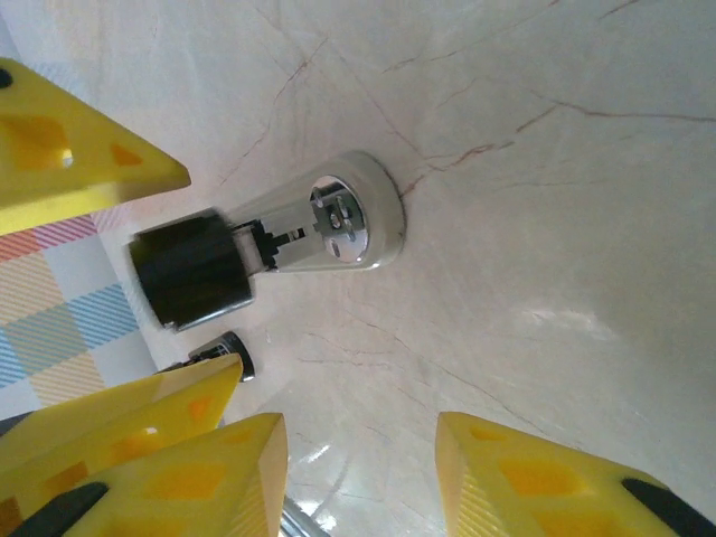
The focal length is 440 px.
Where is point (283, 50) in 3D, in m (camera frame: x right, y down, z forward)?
(-0.023, -0.071, 0.143)

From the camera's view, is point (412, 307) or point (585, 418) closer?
point (585, 418)

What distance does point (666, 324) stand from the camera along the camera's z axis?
8.3 centimetres

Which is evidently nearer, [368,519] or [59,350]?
[368,519]

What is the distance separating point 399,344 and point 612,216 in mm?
87

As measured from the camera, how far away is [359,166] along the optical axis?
0.428 ft

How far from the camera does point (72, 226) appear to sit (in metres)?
0.69

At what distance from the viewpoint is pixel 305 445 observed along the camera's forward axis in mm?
274

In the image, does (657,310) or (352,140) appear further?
(352,140)

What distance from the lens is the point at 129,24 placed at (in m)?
0.24

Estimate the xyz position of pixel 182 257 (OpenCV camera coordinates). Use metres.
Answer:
(-0.039, -0.003, 0.100)

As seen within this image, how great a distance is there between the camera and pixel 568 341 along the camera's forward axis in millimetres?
101

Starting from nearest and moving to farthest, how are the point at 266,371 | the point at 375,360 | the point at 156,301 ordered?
1. the point at 156,301
2. the point at 375,360
3. the point at 266,371

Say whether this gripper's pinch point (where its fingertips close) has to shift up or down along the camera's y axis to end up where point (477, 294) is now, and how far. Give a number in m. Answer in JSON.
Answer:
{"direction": "up", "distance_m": 0.028}

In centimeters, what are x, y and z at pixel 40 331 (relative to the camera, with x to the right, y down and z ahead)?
(-48.3, 9.5, 67.4)

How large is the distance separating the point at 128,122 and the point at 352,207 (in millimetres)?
258

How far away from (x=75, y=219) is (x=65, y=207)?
71.1 cm

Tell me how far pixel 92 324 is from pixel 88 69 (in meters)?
0.50

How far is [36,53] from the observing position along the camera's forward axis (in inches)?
19.12

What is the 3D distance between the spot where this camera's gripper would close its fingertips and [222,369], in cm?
3.6

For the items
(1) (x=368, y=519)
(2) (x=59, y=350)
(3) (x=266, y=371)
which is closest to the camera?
(1) (x=368, y=519)

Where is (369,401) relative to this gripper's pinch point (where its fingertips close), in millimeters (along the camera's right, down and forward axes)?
(6, 21, 95)

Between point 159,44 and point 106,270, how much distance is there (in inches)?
23.89

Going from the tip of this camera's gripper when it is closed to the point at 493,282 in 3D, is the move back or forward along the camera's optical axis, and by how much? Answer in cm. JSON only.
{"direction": "forward", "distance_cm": 1.9}

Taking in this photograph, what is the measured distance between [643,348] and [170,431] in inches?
3.96

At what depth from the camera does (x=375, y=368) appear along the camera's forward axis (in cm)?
17.4

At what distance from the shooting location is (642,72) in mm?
72
